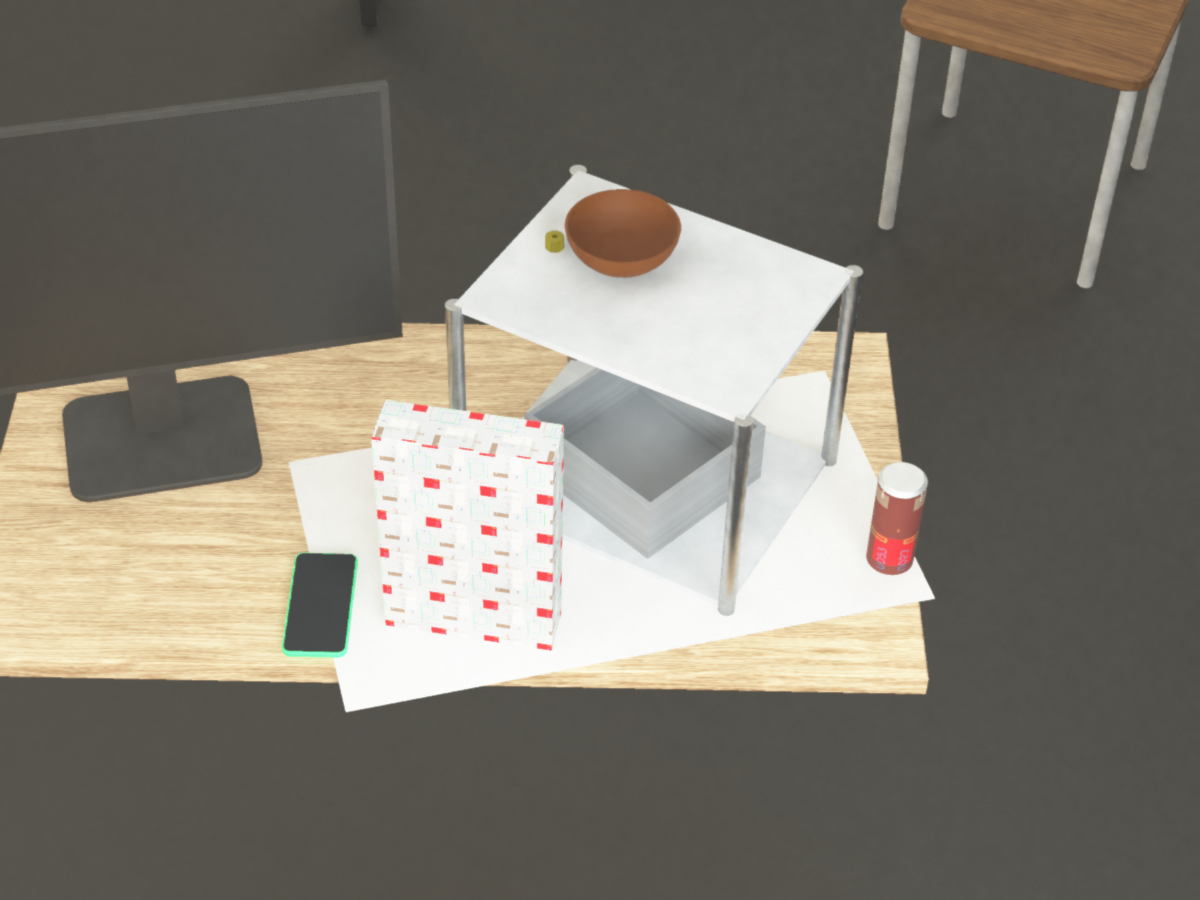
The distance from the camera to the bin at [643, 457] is 2.6 meters.
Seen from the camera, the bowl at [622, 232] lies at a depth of 2.4 meters.
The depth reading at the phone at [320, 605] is 2.4 meters.
